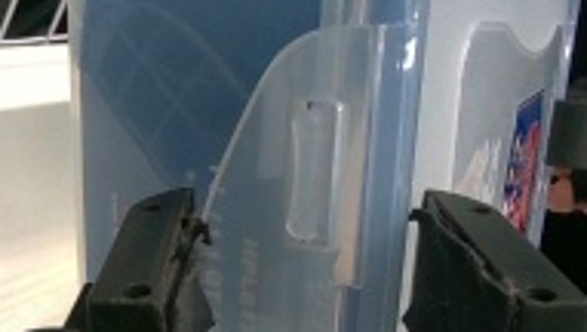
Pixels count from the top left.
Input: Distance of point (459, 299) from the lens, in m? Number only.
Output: 0.089
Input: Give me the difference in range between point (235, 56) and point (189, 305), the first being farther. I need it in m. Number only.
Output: 0.046
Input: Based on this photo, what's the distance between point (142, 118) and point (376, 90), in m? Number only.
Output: 0.076
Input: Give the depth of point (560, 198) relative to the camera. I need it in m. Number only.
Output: 0.323
